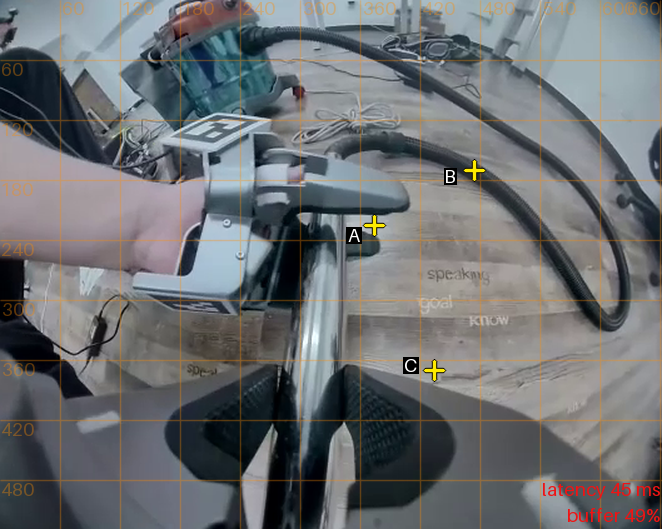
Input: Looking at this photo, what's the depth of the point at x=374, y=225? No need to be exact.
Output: 34 cm
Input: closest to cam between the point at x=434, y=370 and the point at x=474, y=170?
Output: the point at x=434, y=370
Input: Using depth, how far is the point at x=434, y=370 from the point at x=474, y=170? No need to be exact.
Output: 43 cm
